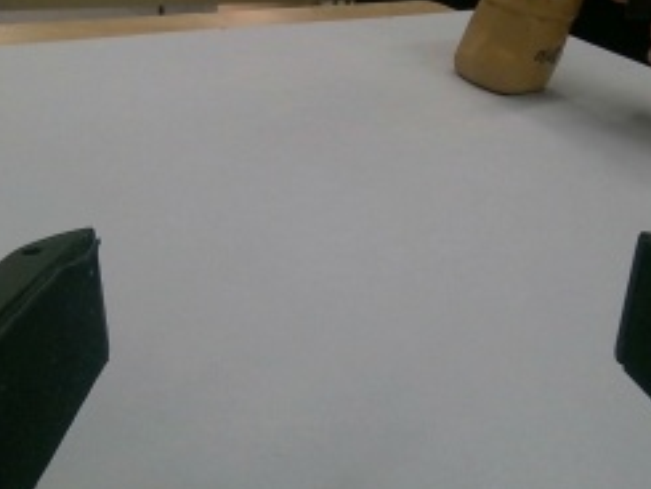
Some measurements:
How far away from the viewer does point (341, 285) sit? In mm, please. 231 mm
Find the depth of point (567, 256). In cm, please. 28.2 cm
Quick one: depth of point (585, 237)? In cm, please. 30.1 cm
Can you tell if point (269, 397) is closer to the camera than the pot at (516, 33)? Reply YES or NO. YES
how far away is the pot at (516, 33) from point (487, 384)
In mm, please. 315 mm
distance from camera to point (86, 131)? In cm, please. 29.1 cm
